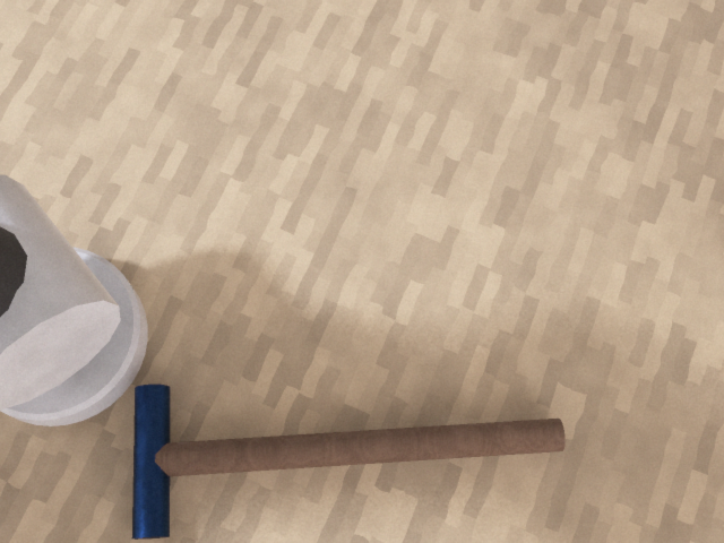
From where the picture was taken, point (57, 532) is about 630 mm away.
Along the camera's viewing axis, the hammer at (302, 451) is 629 mm out.
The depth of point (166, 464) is 624 mm.
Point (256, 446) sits 630 mm from the camera.
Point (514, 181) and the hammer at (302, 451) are 291 mm apart.
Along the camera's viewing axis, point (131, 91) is 753 mm out.
